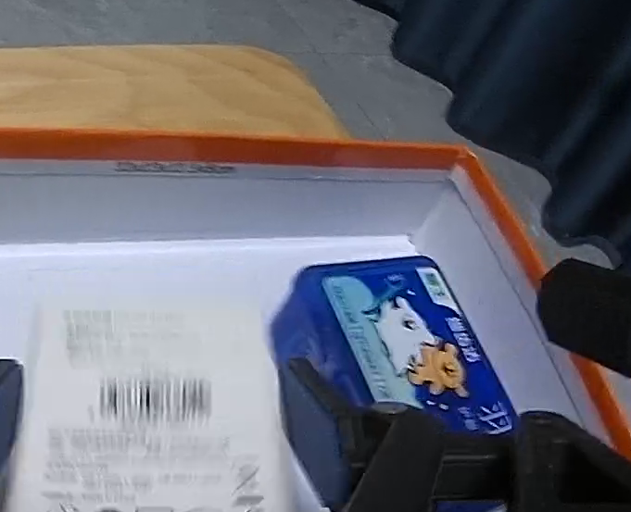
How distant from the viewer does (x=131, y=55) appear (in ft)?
1.00

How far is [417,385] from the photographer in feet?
0.65

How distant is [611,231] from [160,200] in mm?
1010

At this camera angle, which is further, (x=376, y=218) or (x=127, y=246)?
(x=376, y=218)

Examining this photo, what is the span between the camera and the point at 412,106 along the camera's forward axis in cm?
116.3

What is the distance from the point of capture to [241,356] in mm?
145

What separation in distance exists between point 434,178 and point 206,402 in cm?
15.7

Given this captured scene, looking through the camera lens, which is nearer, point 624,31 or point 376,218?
point 376,218

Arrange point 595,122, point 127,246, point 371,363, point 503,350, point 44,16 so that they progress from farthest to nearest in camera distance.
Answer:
1. point 595,122
2. point 44,16
3. point 503,350
4. point 127,246
5. point 371,363

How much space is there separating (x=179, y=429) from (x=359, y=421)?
37mm

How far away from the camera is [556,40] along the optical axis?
1.01 meters

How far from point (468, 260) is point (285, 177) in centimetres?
8.1

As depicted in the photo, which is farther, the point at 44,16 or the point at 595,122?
the point at 595,122

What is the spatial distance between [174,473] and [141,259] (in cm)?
11.5

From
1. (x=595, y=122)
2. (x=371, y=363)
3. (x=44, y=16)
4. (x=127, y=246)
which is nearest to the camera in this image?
(x=371, y=363)

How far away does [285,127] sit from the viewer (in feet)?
1.03

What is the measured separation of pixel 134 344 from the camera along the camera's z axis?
141mm

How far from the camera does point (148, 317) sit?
0.485 ft

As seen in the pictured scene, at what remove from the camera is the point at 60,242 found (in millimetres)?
214

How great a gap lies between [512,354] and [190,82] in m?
0.18

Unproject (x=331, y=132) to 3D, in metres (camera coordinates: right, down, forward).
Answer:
(0.008, -0.058, 0.327)

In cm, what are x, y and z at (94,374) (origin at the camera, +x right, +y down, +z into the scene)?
(-4.4, 2.5, 13.4)

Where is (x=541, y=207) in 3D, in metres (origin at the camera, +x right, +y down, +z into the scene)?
(0.383, -0.075, 1.119)
